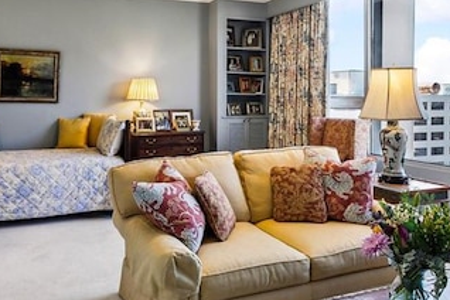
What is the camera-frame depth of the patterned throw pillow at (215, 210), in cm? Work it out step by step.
Opposite edges: (203, 173), (227, 239)
Actual span across the view ≈ 37.5 cm
Span in pixels = √((227 − 203)² + (239 − 173)²) = 70 px
Focal length ≈ 450 px
Depth = focal length × actual span ÷ span in pixels = 450 × 37.5 ÷ 70 = 241.1 cm
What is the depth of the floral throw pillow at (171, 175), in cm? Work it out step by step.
Opposite edges: (155, 178), (191, 189)
Actual span across the view ≈ 20.5 cm
Span in pixels = √((191 − 155)² + (189 − 178)²) = 38 px
Depth = focal length × actual span ÷ span in pixels = 450 × 20.5 ÷ 38 = 242.8 cm
